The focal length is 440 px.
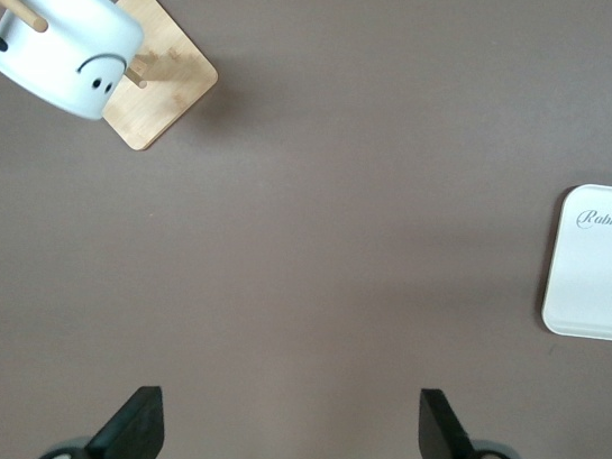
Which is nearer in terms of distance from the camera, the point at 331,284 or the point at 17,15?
the point at 17,15

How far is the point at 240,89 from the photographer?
2.008 ft

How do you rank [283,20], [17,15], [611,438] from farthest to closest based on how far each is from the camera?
[611,438]
[283,20]
[17,15]

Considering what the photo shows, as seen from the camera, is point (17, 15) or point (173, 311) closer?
point (17, 15)

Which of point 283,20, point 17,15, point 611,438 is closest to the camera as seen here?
point 17,15

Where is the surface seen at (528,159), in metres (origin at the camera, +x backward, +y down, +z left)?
(-0.606, -0.098, -0.314)

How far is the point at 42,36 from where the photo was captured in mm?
312

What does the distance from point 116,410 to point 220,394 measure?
0.166m

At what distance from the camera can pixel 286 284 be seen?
0.638 metres

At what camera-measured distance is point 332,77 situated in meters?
0.606

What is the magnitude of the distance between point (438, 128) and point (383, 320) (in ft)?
0.939

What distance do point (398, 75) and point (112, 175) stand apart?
42.5 cm

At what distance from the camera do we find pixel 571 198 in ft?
1.984

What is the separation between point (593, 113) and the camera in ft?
1.956

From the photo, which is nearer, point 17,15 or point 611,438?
point 17,15

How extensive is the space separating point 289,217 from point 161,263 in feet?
0.657

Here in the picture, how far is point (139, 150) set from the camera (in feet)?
2.051

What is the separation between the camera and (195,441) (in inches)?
26.33

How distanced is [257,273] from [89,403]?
0.337 metres

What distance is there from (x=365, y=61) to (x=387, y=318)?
1.200 ft

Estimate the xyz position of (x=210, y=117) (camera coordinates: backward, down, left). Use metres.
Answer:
(-0.618, -0.156, 0.133)

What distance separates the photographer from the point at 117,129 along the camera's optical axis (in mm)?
616

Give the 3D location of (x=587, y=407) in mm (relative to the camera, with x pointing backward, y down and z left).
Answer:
(-639, 274, -433)
